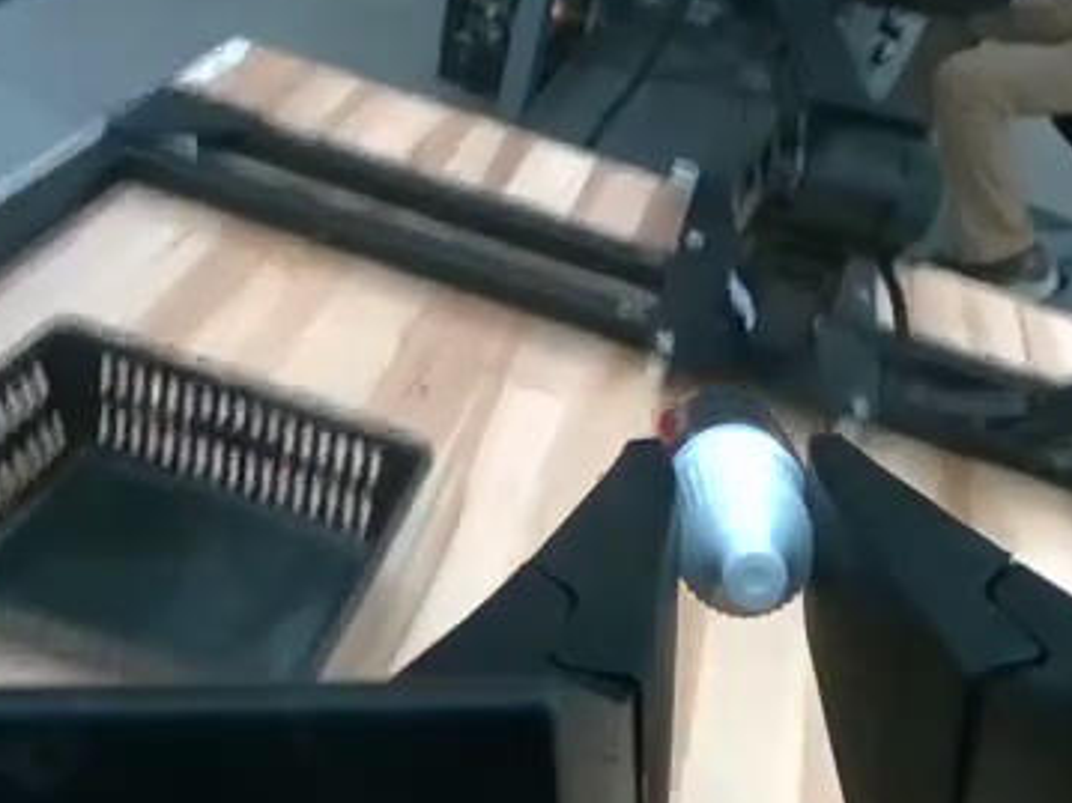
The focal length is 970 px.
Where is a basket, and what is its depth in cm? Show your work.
Position in the image: (135, 511)
Opposite edges: (66, 651), (169, 358)
Size in the image = √((169 - 66)² + (651 - 358)²) = 311 px
Physical size ≈ 11.1 cm
Depth = focal length · physical size / size in the image = 970 · 11.1 / 311 = 34.6 cm
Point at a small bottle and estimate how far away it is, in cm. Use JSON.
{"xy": [733, 461], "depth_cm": 9.7}
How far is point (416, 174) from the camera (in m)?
0.58
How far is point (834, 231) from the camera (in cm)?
46.5
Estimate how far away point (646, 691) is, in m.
0.06
